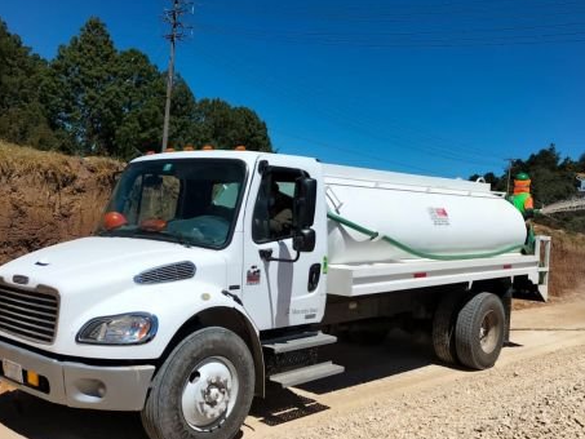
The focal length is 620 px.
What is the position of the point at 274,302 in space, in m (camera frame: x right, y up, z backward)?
(-0.18, -0.83, -6.07)

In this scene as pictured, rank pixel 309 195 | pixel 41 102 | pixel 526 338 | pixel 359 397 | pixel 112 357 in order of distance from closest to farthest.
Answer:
pixel 112 357
pixel 309 195
pixel 359 397
pixel 526 338
pixel 41 102

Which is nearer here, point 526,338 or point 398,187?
point 398,187

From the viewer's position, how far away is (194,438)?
5.06m

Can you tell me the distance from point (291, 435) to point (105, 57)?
5707 centimetres

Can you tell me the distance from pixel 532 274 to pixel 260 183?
6035 millimetres

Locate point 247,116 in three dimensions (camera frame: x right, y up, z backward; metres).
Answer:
(-5.36, 12.08, -73.41)

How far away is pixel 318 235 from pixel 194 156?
152cm

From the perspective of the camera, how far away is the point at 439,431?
510cm

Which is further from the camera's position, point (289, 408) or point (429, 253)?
point (429, 253)

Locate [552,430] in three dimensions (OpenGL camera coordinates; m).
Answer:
(2.09, -1.70, -4.93)

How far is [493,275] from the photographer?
9.20 metres

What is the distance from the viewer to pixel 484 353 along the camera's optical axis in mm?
9081

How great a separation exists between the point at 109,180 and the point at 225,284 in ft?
20.8

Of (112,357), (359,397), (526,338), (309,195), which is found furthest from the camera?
(526,338)

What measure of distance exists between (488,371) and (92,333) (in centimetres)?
615

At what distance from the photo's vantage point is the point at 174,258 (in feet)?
17.3

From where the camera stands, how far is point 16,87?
153ft

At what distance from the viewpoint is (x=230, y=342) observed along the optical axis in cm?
532

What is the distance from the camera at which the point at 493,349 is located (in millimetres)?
9329

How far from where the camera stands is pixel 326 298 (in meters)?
6.82

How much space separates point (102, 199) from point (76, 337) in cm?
659
